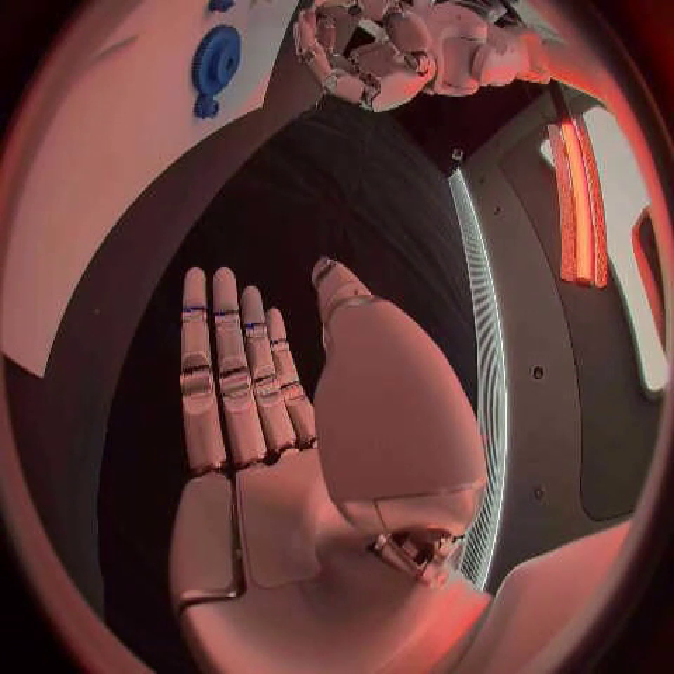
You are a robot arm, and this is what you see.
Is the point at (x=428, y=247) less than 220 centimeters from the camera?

yes

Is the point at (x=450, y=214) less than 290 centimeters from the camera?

yes

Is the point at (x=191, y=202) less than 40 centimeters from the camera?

yes

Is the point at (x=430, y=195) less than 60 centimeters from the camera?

no

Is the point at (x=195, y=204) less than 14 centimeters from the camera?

no

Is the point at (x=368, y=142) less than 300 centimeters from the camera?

yes

